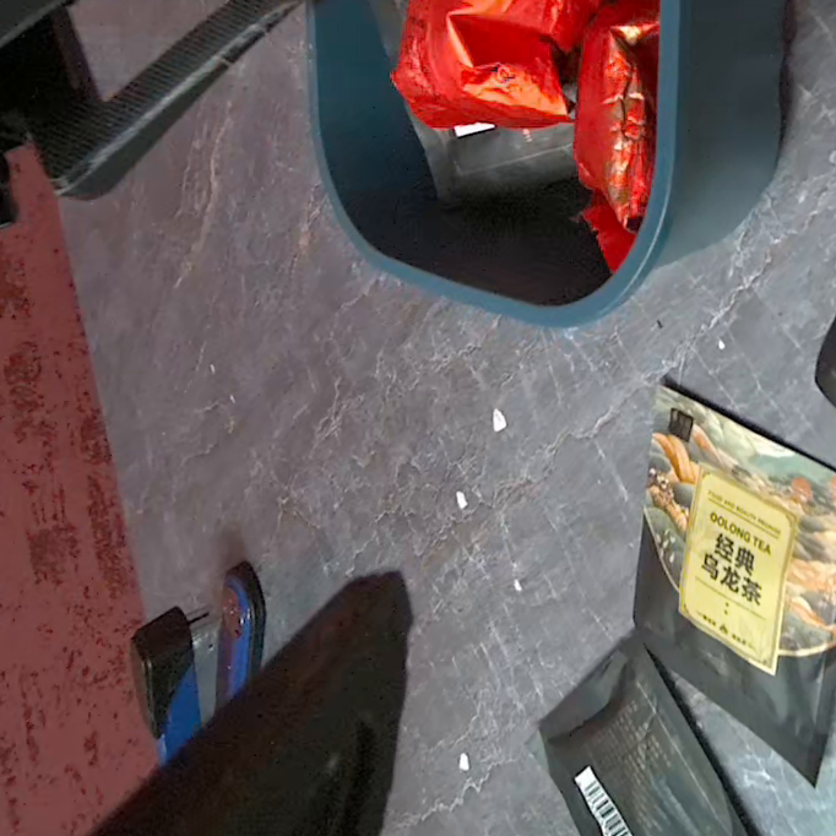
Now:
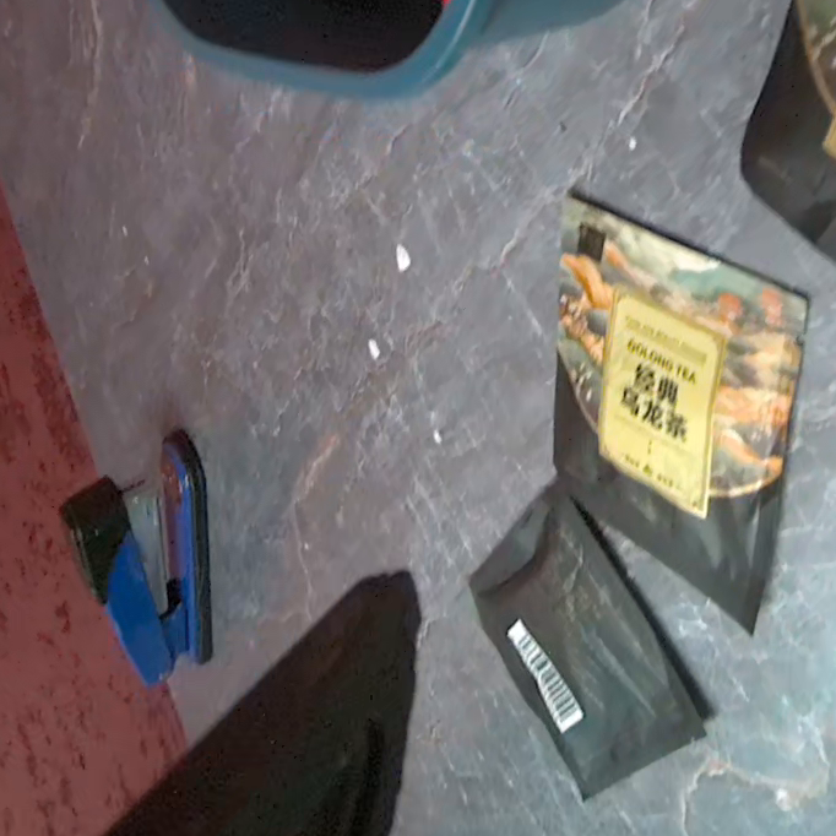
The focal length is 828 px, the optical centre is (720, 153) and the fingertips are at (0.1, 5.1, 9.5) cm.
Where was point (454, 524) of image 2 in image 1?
[527, 669]
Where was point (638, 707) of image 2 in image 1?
out of view
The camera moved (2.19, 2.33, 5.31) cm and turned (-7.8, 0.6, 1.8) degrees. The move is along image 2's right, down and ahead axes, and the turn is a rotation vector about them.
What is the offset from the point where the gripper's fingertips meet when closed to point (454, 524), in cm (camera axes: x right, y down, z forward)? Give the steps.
Match in image 1: (527, 669)
Lens distortion: small
Without the rotation = (527, 669) rotated by (7.8, -0.6, -1.8) degrees = (545, 530)
Shift in x = 545 - 454 = 91 px
Pixels from centre = 545 - 720 = -175 px
Depth = (focal length * move right - pixels from centre * move ahead) / shift = (828 * 2.19 - (-175) * 5.31) / 91 = (1813.32 - (-929.25)) / 91 = 2742.57 / 91 = 30.1 cm
Right of the camera: about -9.7 cm
Down from the camera: about 12.6 cm
From the fingertips = (right, down, depth) - fingertips = (-9.7, 12.6, 30.1) - (0.1, 5.1, 9.5) = (-9.8, 7.5, 20.6) cm
If I closed now, would that point be between the fingertips? no
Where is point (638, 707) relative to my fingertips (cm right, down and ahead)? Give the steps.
Match in image 1: out of view, so can't triangulate
Estimated depth: about 25.6 cm
Right of the camera: about -2.5 cm
Down from the camera: about 16.0 cm
From the fingertips = (right, down, depth) - fingertips = (-2.5, 16.0, 25.6) - (0.1, 5.1, 9.5) = (-2.6, 10.9, 16.1) cm
If I closed now, would that point be between the fingertips? no
